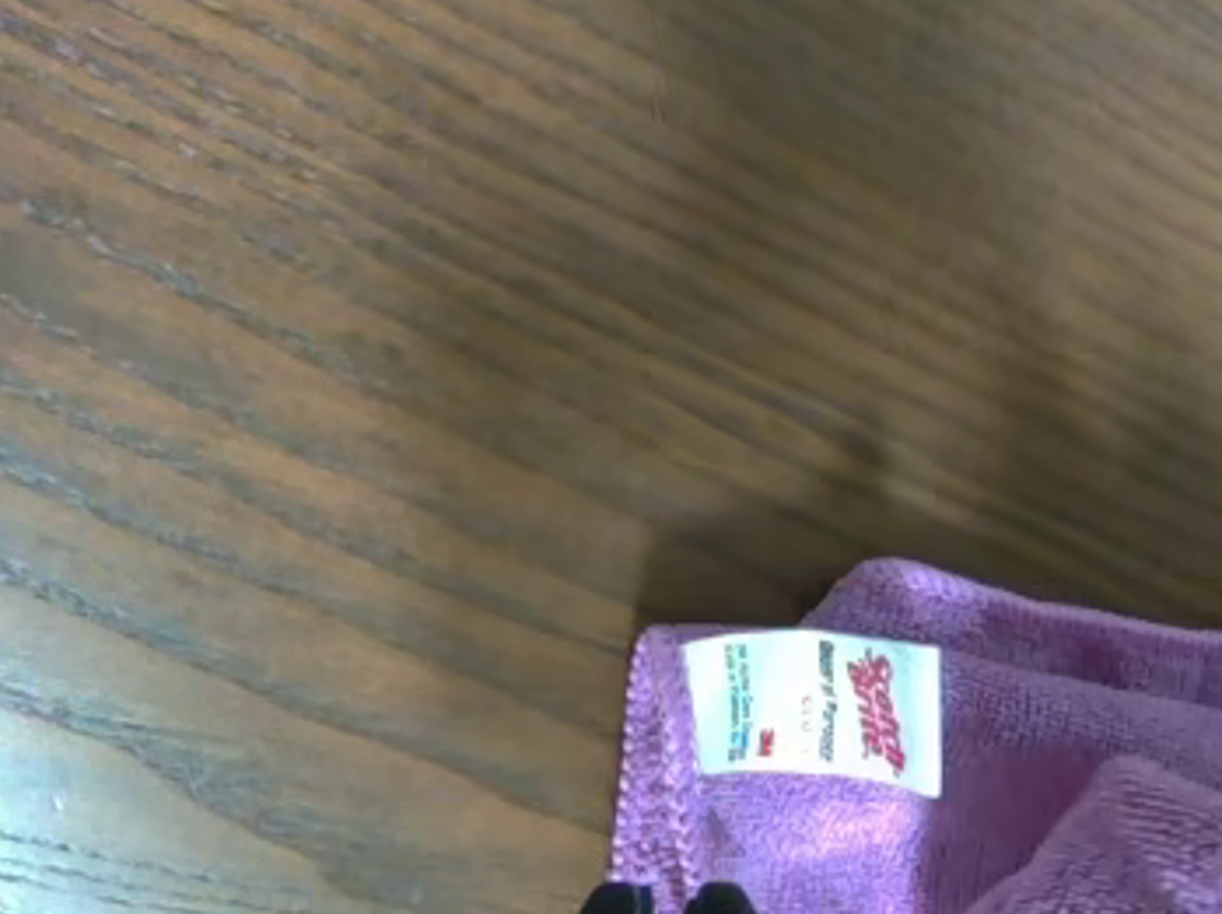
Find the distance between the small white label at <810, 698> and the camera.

16.5 cm

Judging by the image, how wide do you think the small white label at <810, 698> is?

2.1 cm

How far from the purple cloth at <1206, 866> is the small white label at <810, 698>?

5.8 cm

